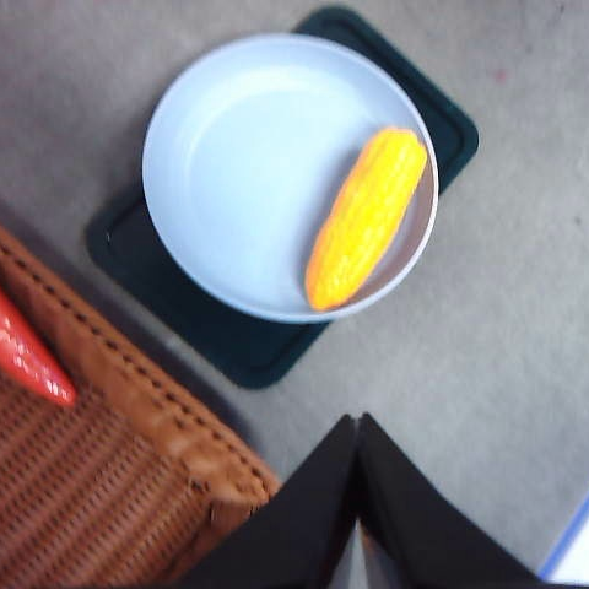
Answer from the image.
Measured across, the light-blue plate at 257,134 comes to 204 millimetres.
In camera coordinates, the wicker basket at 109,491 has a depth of 352 millimetres.
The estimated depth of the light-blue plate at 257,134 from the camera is 417 millimetres.
